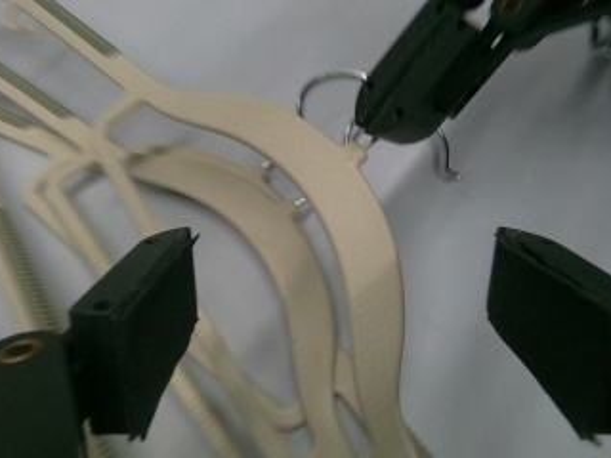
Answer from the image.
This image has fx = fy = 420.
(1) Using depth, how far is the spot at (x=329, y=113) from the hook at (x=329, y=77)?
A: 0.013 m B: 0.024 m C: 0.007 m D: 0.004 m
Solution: B: 0.024 m
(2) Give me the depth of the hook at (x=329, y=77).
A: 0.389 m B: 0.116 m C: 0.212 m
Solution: C: 0.212 m
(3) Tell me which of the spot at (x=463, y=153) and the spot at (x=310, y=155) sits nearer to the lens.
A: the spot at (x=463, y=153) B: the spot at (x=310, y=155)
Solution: B: the spot at (x=310, y=155)
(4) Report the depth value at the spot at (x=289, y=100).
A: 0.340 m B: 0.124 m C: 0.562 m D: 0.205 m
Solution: D: 0.205 m
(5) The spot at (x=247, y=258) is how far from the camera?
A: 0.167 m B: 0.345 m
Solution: A: 0.167 m
